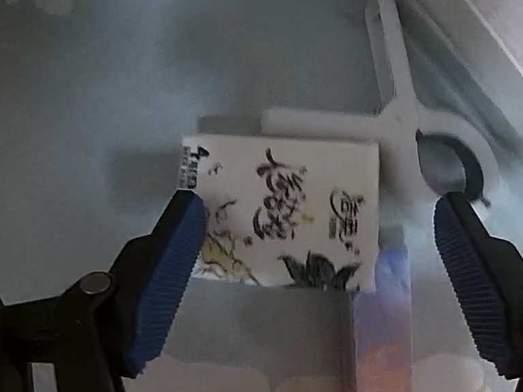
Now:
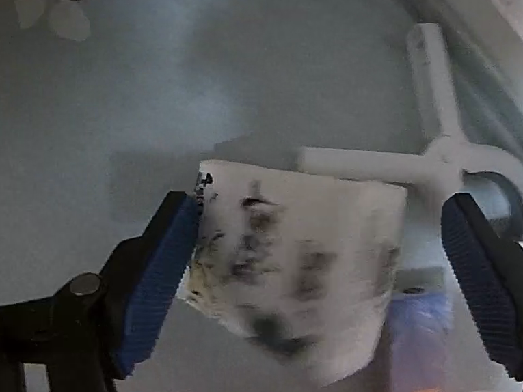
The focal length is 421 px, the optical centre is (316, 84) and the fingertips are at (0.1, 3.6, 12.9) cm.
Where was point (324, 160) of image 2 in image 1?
[285, 120]
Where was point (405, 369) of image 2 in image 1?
[367, 326]
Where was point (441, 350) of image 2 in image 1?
[403, 308]
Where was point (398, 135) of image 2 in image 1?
[357, 99]
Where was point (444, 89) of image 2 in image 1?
[399, 56]
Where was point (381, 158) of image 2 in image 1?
[339, 119]
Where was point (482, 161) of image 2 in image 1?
[436, 124]
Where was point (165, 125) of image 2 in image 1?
[142, 94]
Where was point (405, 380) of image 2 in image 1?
[368, 338]
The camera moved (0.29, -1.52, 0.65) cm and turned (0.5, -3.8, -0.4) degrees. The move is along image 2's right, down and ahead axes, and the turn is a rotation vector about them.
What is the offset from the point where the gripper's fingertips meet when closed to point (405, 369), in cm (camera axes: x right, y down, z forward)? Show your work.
In image 1: (367, 326)
Lens distortion: too large to triangulate
Depth ≈ 12.1 cm
Right of the camera ≈ 3.1 cm
Down from the camera ≈ 10.0 cm
Offset = (right, down, depth) - fingertips = (3.1, 10.0, 12.1) - (0.1, 3.6, 12.9) = (3.0, 6.4, -0.8) cm
Is that point where the fingertips would close? no
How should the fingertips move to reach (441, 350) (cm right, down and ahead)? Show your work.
In image 1: (403, 308)
Lens distortion: too large to triangulate
Depth ≈ 12.4 cm
Right of the camera ≈ 4.5 cm
Down from the camera ≈ 9.5 cm
Offset = (right, down, depth) - fingertips = (4.5, 9.5, 12.4) - (0.1, 3.6, 12.9) = (4.4, 5.9, -0.5) cm
Is that point where the fingertips would close? no
